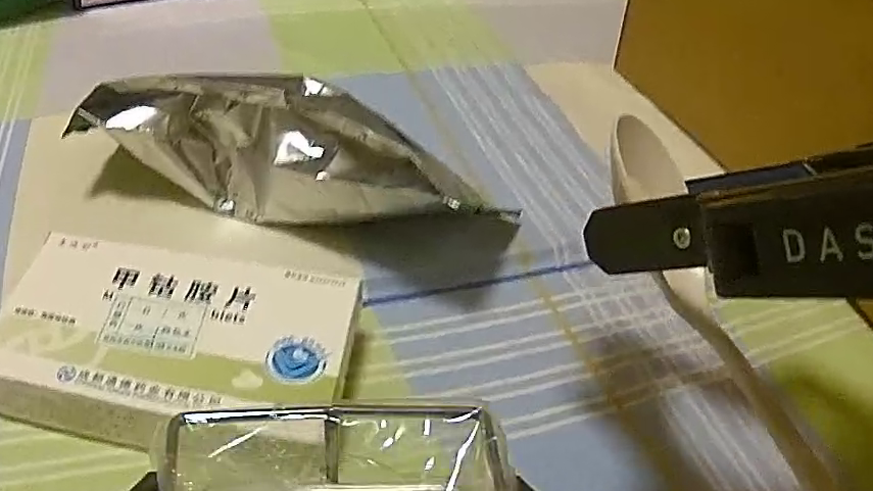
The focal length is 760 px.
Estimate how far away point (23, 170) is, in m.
0.349
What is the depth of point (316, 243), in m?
0.318
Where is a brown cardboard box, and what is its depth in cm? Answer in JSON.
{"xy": [782, 32], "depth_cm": 30.9}
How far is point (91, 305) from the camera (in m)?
0.251
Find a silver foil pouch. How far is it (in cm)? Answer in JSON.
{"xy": [260, 147], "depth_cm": 29.9}
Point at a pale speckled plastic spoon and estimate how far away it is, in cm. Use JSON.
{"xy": [646, 169], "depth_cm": 21.6}
